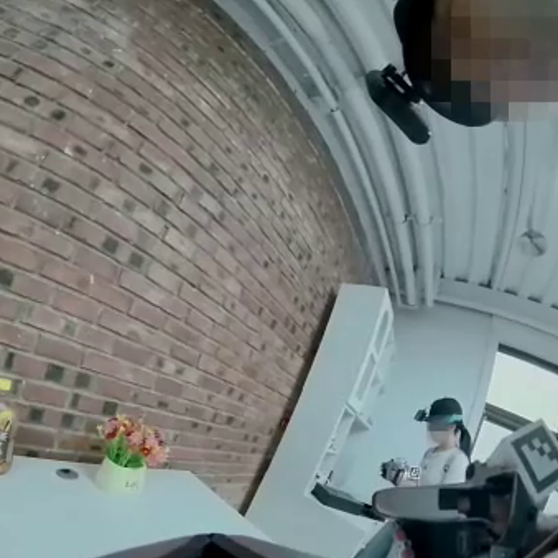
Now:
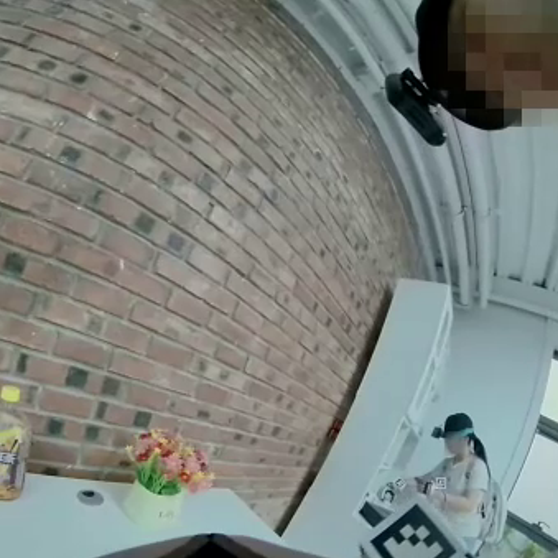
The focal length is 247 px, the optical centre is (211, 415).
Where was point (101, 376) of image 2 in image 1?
[74, 371]
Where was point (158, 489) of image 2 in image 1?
[124, 463]
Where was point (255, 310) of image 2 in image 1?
[206, 315]
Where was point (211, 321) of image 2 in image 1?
[167, 325]
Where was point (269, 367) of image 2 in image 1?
[219, 364]
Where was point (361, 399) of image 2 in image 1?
[307, 391]
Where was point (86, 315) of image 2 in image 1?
[62, 320]
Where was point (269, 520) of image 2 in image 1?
[232, 504]
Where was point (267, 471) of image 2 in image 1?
[224, 457]
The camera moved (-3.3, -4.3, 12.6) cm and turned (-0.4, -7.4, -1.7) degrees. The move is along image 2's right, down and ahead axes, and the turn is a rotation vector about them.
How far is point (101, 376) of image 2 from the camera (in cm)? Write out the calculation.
In image 1: (74, 371)
Lens distortion: too large to triangulate
Depth ≈ 51.4 cm
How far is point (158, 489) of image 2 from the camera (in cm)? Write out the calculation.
In image 1: (124, 463)
Lens distortion: small
Without the rotation = (124, 463) rotated by (0.4, 7.4, 1.7) degrees = (157, 457)
Shift in y = 457 − 489 = -32 px
Pixels from centre = 457 − 415 = 42 px
Depth = (focal length × move down − pixels from centre × move ahead) / shift = (247 × (-4.3) − 42 × 12.6) / (-32) = (-1062.1 − 529.2) / (-32) = -1591.3 / (-32) = 49.7 cm
